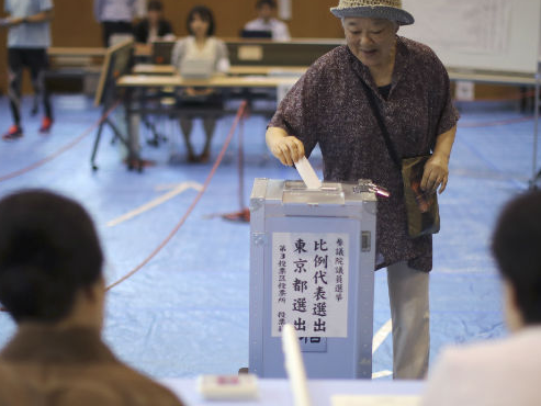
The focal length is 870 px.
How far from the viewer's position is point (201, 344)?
3.93m

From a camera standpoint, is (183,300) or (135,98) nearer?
(183,300)

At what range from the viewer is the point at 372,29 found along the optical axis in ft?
8.59

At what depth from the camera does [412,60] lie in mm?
2727

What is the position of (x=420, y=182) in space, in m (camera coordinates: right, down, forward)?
(0.47, -0.06, 2.74)

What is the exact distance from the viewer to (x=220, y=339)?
398cm

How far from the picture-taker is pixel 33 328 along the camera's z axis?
4.28 ft

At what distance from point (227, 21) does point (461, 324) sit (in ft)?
32.8

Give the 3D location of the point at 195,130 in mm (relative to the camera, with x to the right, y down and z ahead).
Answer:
(-900, -881, 10539)

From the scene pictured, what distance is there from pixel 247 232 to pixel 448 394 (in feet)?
15.2

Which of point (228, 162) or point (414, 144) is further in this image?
point (228, 162)

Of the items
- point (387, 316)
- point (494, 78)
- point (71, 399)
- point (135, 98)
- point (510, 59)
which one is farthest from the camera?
point (135, 98)

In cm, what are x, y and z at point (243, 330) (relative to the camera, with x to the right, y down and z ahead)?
(-13, 60, 410)

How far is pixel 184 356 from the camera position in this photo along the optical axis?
12.5ft

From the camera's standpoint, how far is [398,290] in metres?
2.87

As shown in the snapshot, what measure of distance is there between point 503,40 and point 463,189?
1.71 m

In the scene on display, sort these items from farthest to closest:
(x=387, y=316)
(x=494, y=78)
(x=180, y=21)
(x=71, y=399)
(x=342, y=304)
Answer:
(x=180, y=21) → (x=494, y=78) → (x=387, y=316) → (x=342, y=304) → (x=71, y=399)

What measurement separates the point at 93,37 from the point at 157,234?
8.50 m

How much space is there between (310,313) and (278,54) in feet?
24.6

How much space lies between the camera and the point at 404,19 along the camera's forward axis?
8.68 ft

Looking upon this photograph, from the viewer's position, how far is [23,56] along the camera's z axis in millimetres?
9479

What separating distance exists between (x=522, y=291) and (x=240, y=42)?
29.1 ft

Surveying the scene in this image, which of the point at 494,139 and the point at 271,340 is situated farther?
the point at 494,139
